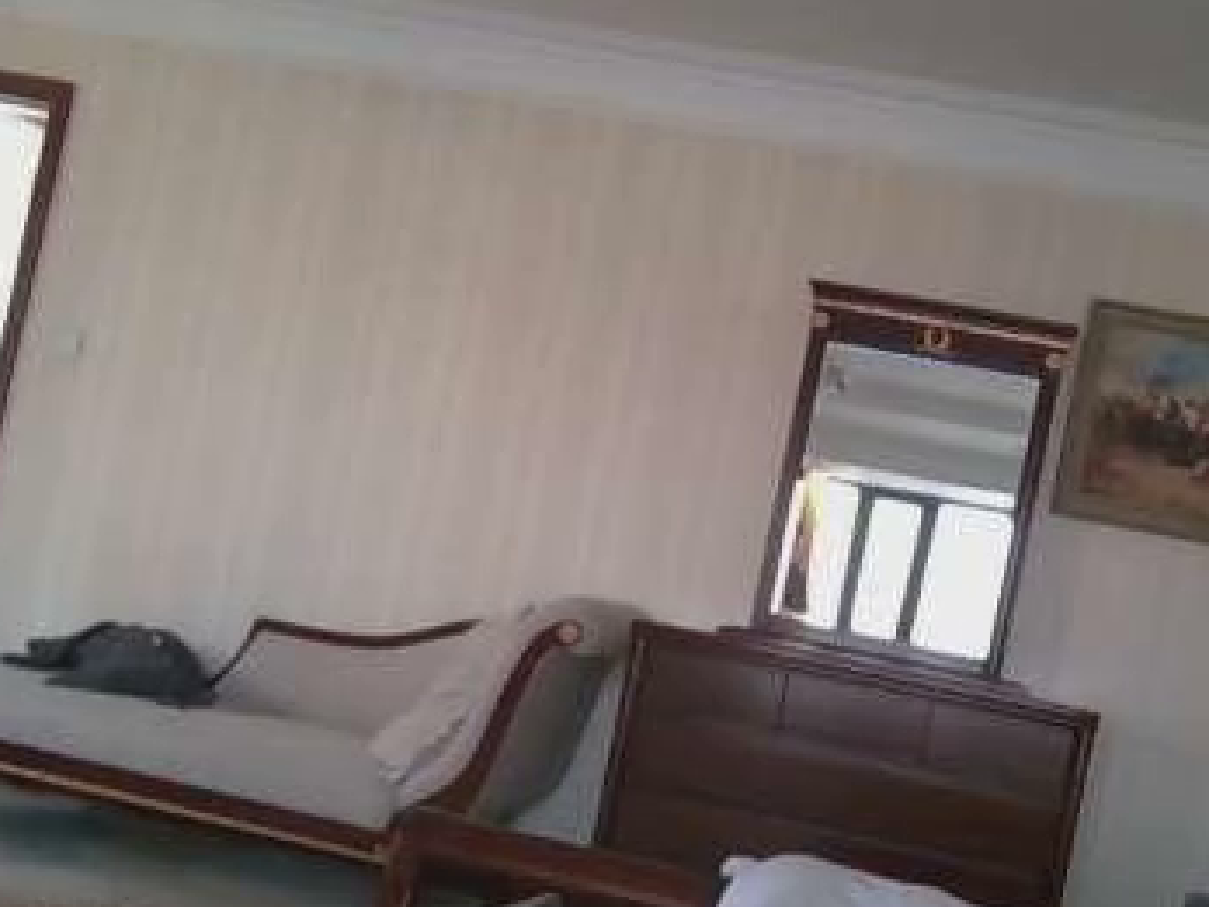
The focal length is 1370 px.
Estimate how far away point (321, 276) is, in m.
3.897
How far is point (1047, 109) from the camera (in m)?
3.686
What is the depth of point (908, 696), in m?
3.265
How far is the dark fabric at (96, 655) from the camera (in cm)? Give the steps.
Physical size ≈ 47.9 cm
Edges: (25, 644), (206, 673)
Size in pixels = sqrt((206 - 25)^2 + (673 - 644)^2) = 183 px
Depth = focal length * physical size / size in pixels = 1370 * 47.9 / 183 = 358.6 cm
